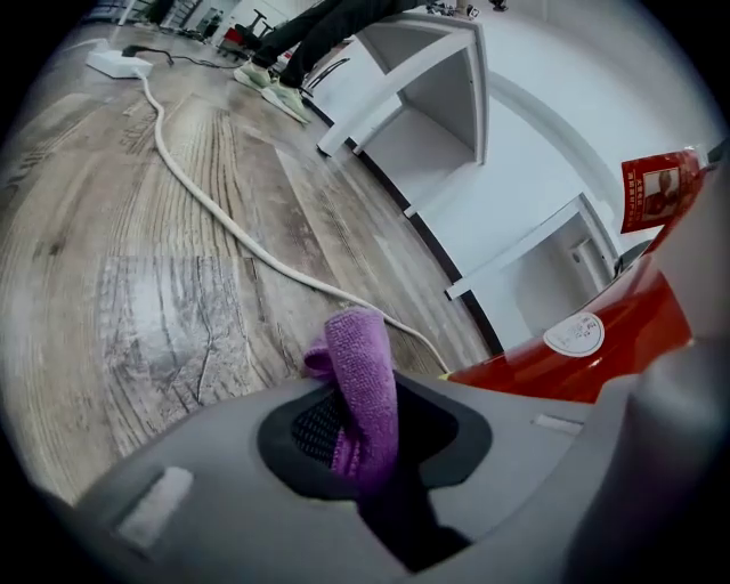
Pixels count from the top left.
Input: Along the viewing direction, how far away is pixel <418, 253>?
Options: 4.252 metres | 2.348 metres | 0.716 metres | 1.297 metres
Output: 0.716 metres
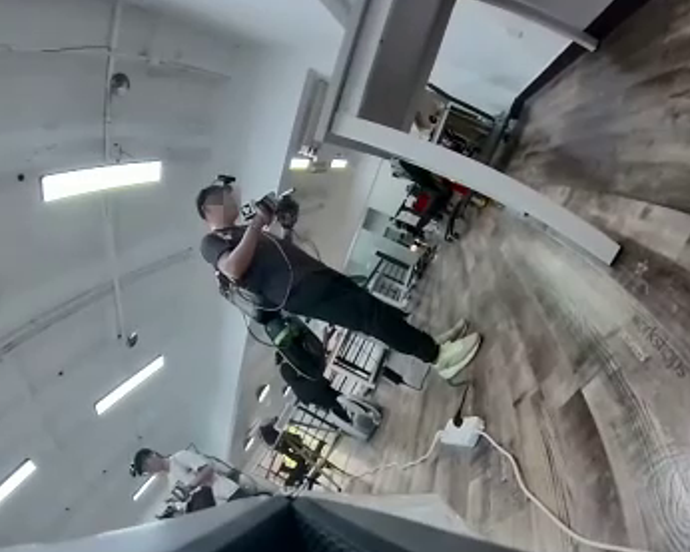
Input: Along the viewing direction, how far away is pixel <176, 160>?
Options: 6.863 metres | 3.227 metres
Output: 3.227 metres
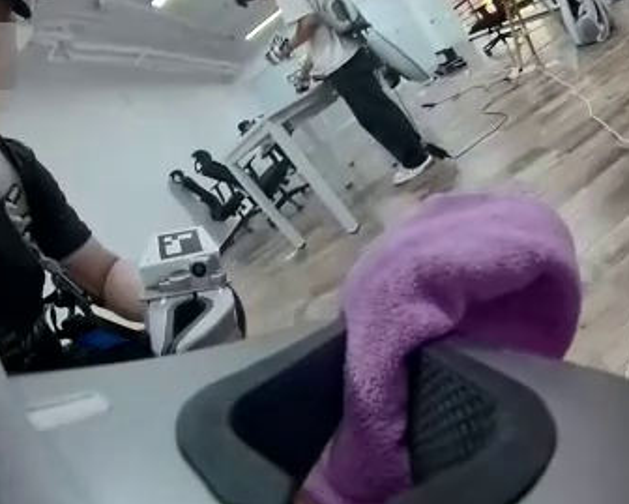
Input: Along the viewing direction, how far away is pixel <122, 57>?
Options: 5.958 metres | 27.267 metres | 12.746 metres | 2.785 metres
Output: 2.785 metres
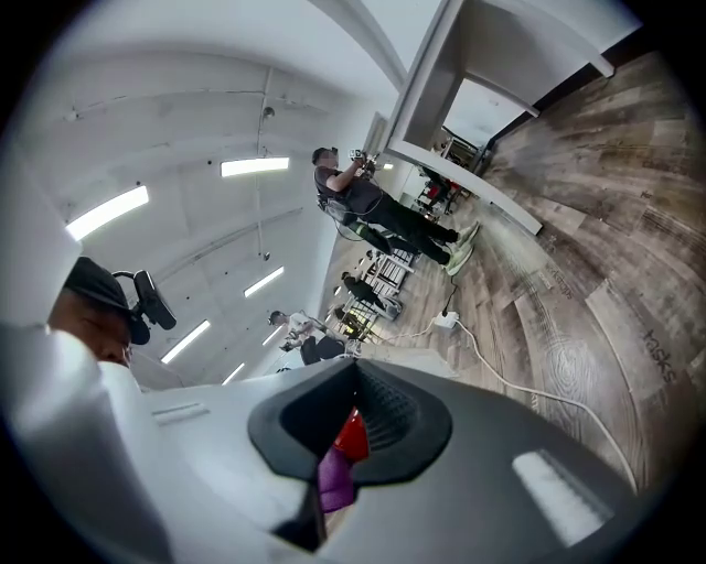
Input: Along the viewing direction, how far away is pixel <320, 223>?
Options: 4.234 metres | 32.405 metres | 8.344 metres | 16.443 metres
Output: 4.234 metres
